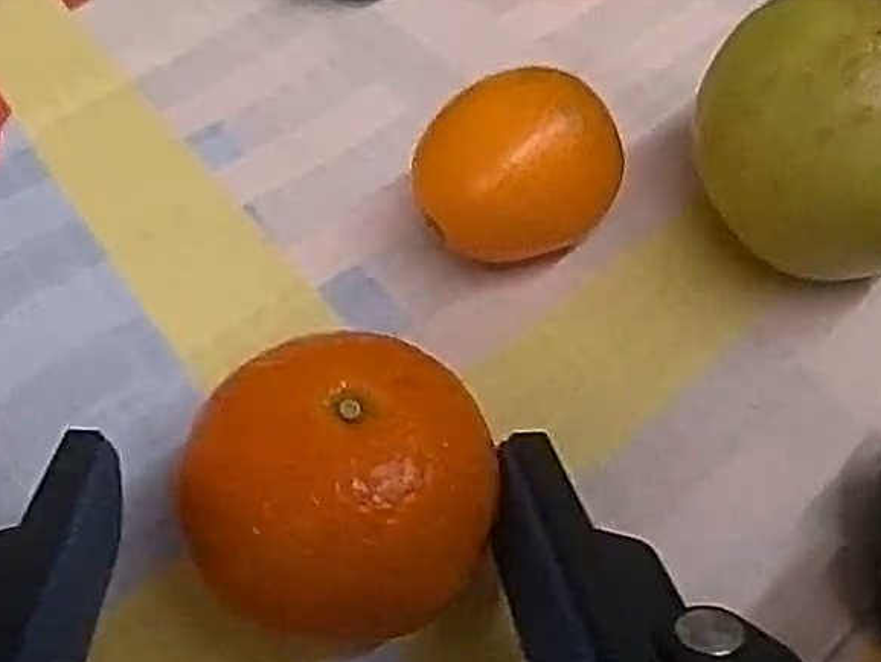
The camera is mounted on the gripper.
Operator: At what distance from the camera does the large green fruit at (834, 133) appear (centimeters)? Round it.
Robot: 12 centimeters
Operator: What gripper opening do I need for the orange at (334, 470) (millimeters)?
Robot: 37 millimeters
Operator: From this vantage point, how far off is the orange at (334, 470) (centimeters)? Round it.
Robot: 10 centimeters
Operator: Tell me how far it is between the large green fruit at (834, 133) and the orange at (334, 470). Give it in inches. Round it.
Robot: 3 inches
